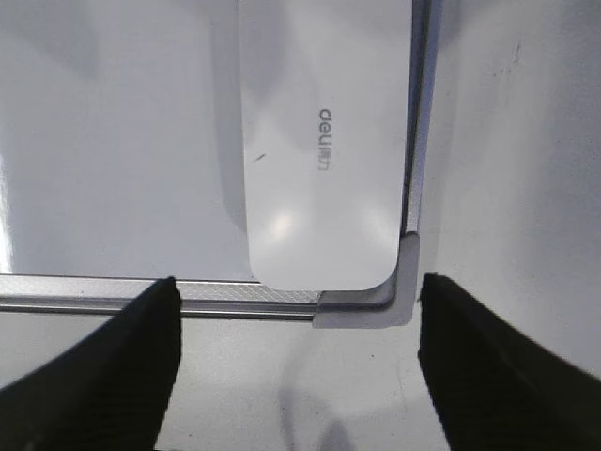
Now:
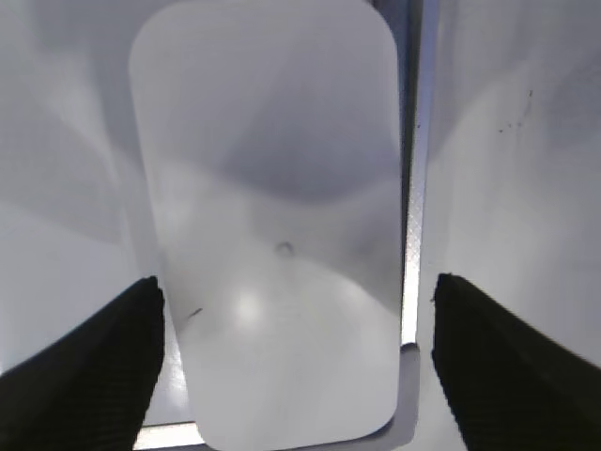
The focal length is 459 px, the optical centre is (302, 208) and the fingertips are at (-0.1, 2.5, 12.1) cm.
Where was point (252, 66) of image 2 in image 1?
out of view
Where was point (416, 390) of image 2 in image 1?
[415, 269]
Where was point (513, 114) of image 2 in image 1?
[504, 61]
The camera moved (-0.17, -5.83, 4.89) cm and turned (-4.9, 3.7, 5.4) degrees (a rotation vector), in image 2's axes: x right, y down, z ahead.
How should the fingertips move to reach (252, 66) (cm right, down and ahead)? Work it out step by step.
In image 1: out of view, so can't triangulate
Depth by eye ≈ 10.4 cm
Right of the camera = (x − centre x) × depth ÷ focal length = (252 − 302) × 10.4 ÷ 459 = -1.1 cm
Down from the camera = (y − centre y) × depth ÷ focal length = (66 − 208) × 10.4 ÷ 459 = -3.2 cm
From the fingertips = (right, down, depth) − fingertips = (-1.1, -3.2, 10.4) − (-0.1, 2.5, 12.1) = (-1.0, -5.7, -1.7) cm
Would closing now pinch that exact spot? no
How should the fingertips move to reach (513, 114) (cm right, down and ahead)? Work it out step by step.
In image 1: (504, 61)
Lens distortion: small
Without the rotation = (504, 61) rotated by (4.9, -3.7, -5.4) degrees = (459, 3)
Disparity in y = 3 − 114 = -111 px
Pixels from centre = 3 − 208 = -205 px
Depth = (focal length × move down − pixels from centre × move ahead) ÷ disparity = (459 × (-5.83) − (-205) × 4.89) ÷ (-111) = (-2675.97 − (-1002.45)) ÷ (-111) = -1673.52 ÷ (-111) = 15.1 cm
Right of the camera = (x − centre x) × depth ÷ focal length = (513 − 302) × 15.1 ÷ 459 = 6.9 cm
Down from the camera = (y − centre y) × depth ÷ focal length = (114 − 208) × 15.1 ÷ 459 = -3.1 cm
From the fingertips = (right, down, depth) − fingertips = (6.9, -3.1, 15.1) − (-0.1, 2.5, 12.1) = (7.0, -5.6, 3.0) cm
Would closing now pinch that exact spot? no
